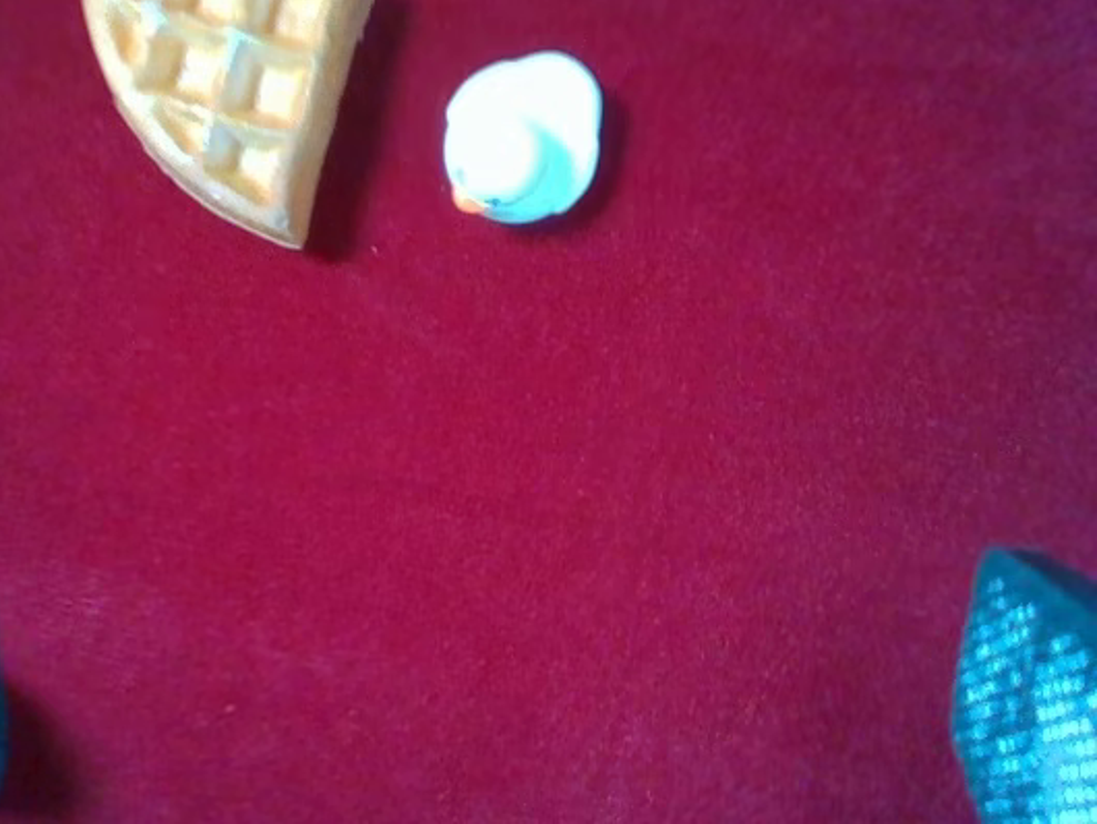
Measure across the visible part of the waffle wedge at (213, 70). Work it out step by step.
True span: about 7.3 cm
Opposite edges: (89, 33), (339, 109)
Apparent span = sqrt((339 - 89)^2 + (109 - 33)^2) = 261 px
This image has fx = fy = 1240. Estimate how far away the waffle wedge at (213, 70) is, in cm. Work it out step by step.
Distance from the camera = focal length * true span / apparent span = 1240 * 7.3 / 261 = 34.7 cm
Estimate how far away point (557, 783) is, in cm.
38.6
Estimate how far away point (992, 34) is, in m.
0.375
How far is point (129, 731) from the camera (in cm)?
39.2
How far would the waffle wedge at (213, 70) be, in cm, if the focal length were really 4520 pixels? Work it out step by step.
Distance from the camera = focal length * true span / apparent span = 4520 * 7.3 / 261 = 126.4 cm
